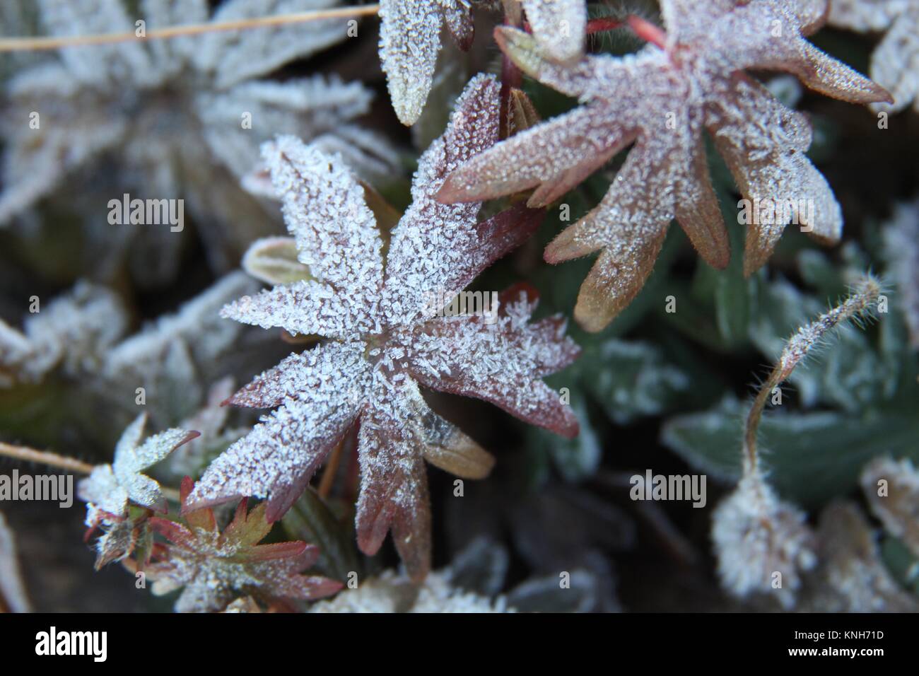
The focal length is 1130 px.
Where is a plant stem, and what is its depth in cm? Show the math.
Pixel: (799, 353)
Edges: (744, 473), (867, 276)
Apparent size = sqrt((867 - 744)^2 + (473 - 276)^2) = 232 px
Actual size ≈ 2.4 cm
Depth = focal length * actual size / apparent size = 1130 * 2.4 / 232 = 11.7 cm
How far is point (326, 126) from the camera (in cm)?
14.7
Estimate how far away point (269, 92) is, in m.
0.149
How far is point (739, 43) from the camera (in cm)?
11.1
